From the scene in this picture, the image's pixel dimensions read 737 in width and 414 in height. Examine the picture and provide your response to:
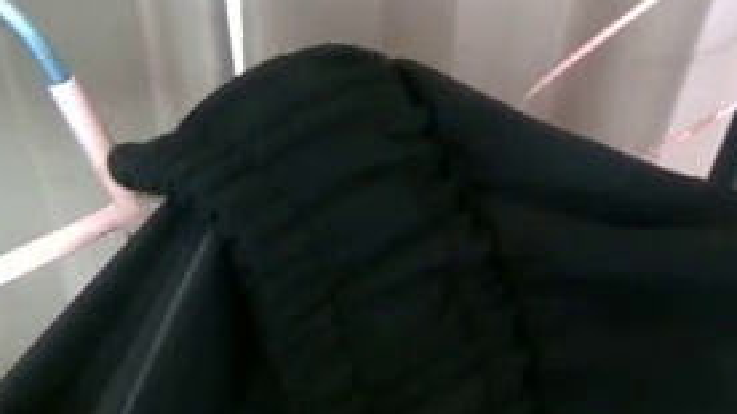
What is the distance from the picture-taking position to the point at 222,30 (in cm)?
83.0

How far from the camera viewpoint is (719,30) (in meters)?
0.671

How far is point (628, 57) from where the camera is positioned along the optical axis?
2.367 feet

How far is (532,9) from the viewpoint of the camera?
0.728 meters

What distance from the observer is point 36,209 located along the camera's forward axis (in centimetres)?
105.4

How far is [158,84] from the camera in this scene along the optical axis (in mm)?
892

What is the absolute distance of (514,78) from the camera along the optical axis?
784 mm

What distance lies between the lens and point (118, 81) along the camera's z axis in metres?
0.902
